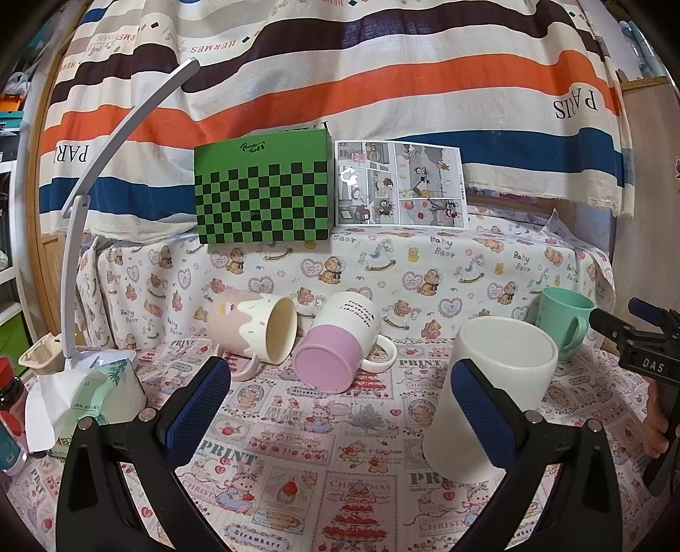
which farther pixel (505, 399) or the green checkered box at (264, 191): The green checkered box at (264, 191)
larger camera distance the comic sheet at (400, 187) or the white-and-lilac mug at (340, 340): The comic sheet
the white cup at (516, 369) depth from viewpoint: 11.1 cm
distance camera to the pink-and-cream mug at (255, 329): 26.5 cm
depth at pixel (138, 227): 33.1 cm
